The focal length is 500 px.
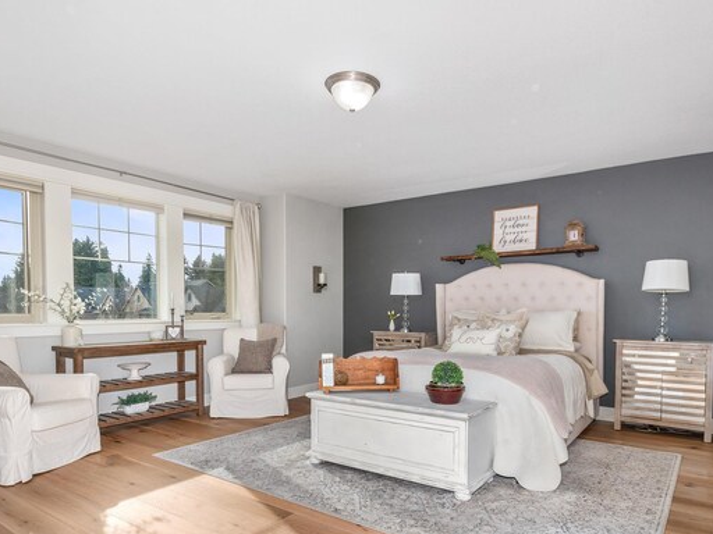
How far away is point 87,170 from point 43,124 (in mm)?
842

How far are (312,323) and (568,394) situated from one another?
3.54 meters

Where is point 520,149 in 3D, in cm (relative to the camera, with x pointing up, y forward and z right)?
(102, 423, 143)

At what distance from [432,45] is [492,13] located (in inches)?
14.9

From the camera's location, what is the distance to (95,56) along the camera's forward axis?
2744mm

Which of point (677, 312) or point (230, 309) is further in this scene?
point (230, 309)

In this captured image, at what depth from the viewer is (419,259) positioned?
243 inches

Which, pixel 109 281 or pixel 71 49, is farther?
pixel 109 281

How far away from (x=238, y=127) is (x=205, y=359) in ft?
9.45

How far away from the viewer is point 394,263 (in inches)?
252

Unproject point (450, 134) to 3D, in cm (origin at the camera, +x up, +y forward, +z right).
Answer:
(105, 388, 75)

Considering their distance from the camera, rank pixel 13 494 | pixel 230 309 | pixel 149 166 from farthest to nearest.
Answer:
pixel 230 309 → pixel 149 166 → pixel 13 494

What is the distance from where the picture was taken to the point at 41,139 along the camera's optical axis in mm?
4246

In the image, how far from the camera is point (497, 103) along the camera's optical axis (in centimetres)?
324

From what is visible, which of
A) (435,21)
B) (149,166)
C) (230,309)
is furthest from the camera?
(230,309)

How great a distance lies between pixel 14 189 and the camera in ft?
14.2

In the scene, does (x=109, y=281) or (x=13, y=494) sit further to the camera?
(x=109, y=281)

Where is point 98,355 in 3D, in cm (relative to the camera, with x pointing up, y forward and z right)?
(-74, 427, -214)

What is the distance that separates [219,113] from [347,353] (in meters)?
4.13

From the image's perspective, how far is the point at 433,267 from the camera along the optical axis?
19.8 ft

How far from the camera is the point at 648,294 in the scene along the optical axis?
14.8 ft

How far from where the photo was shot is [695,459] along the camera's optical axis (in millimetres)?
3459

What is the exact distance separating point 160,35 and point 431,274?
13.8 feet
